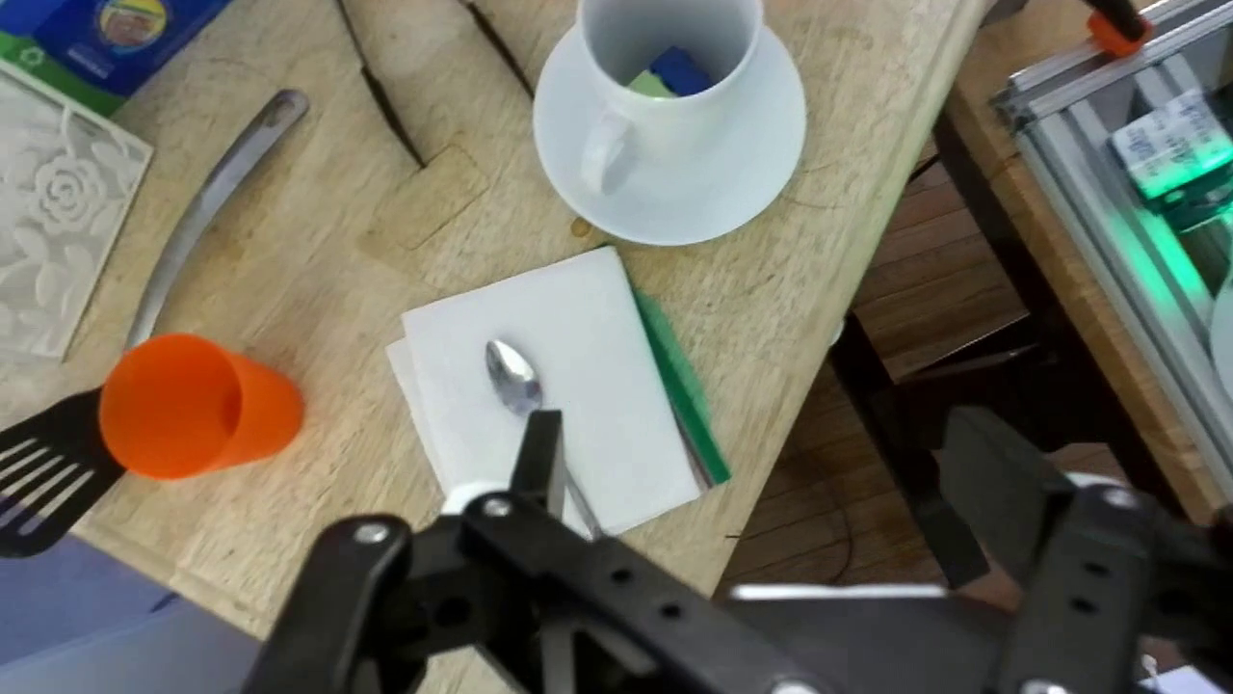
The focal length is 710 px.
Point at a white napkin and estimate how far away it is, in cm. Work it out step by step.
Pixel: (598, 307)
Edge pixels: (426, 452), (657, 372)
Span in pixels = √((657 - 426)² + (452 - 372)²) = 244 px
True span ≈ 15.3 cm
Depth = focal length · true span / span in pixels = 710 · 15.3 / 244 = 44.5 cm
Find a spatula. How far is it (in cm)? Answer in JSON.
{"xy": [183, 239], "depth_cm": 44.4}
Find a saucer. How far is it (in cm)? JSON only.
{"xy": [755, 183], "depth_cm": 44.2}
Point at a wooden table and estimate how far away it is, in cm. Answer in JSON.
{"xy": [319, 261], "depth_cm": 47.0}
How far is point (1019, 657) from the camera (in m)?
0.074
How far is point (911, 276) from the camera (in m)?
1.390
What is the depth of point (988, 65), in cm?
51.0
